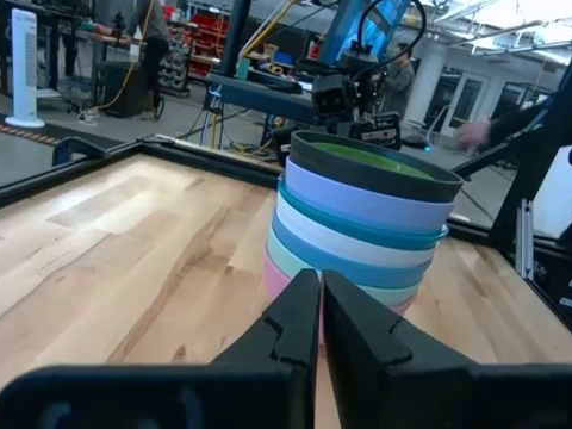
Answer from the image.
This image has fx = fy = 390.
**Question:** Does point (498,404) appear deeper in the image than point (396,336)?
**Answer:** Nope

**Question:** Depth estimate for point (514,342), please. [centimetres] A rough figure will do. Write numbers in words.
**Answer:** Thirty-five centimetres

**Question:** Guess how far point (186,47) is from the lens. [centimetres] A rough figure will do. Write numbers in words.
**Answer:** Three hundred ninety-five centimetres

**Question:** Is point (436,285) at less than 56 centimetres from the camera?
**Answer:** Yep

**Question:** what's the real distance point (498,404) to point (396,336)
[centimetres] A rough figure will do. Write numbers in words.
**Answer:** Three centimetres

